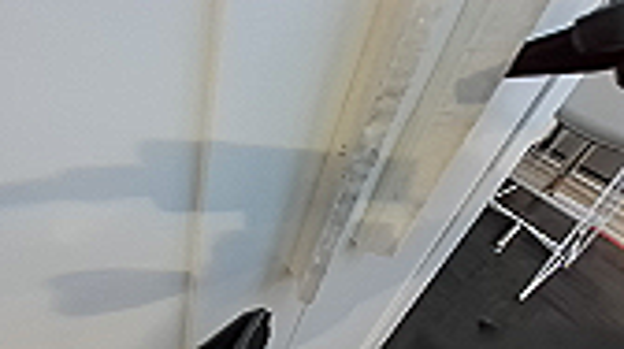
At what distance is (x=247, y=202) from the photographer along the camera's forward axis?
160mm

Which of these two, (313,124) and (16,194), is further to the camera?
(313,124)

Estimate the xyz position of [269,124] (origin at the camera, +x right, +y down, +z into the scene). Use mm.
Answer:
(-16, -25, 138)

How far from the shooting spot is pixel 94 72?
0.089 m

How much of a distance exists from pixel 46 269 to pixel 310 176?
0.383 ft

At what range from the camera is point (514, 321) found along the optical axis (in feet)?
4.638

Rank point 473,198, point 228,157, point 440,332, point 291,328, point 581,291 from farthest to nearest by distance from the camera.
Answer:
point 581,291
point 440,332
point 473,198
point 291,328
point 228,157

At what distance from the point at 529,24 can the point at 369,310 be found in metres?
0.430

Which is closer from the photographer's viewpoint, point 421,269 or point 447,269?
point 421,269

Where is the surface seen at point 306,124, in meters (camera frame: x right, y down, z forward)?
(0.000, -0.027, 0.151)

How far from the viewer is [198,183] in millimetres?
134

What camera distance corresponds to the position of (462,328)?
132.9 centimetres

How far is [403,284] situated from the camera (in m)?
0.529

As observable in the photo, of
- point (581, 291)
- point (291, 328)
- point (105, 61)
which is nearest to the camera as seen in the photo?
point (105, 61)

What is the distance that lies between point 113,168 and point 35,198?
0.88 inches

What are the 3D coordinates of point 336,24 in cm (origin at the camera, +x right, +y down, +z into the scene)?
(1.1, -6.1, 12.7)

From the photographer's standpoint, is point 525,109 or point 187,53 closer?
point 187,53

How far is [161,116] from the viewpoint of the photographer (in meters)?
0.108

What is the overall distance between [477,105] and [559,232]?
7.638ft

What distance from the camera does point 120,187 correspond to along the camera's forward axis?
115mm

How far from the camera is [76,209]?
0.110 meters

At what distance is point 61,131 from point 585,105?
162.1cm

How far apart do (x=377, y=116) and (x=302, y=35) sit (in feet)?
0.139
